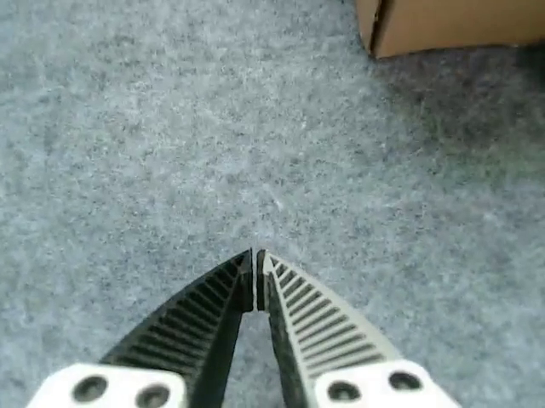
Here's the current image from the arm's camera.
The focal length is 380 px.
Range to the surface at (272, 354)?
roughly 5.3 in
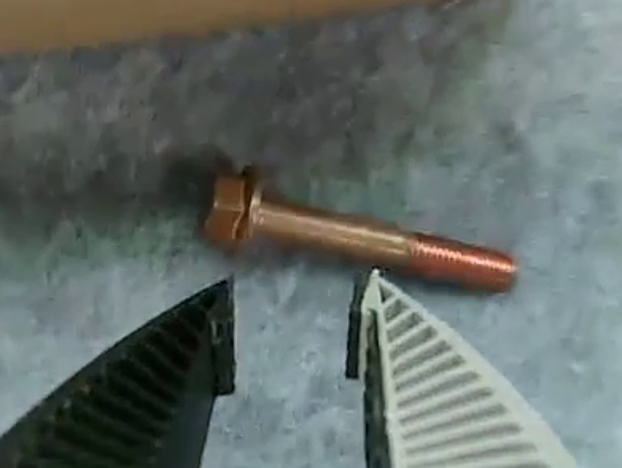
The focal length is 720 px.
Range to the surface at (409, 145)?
roughly 6.5 in
